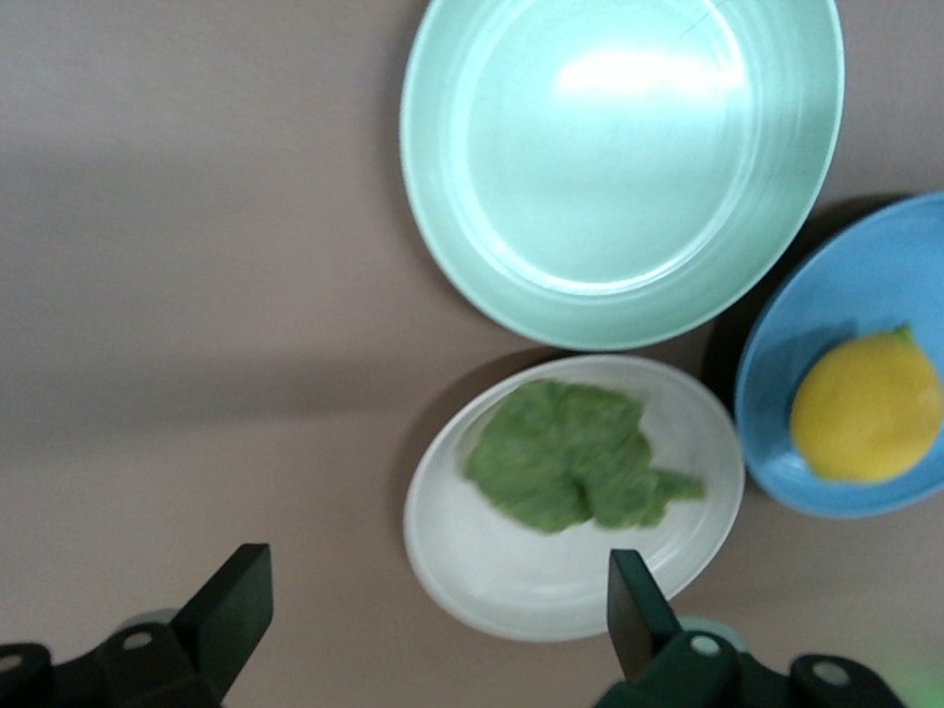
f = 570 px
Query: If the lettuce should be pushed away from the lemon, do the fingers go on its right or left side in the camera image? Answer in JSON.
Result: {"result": "right"}
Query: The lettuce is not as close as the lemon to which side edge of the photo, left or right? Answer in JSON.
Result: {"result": "right"}
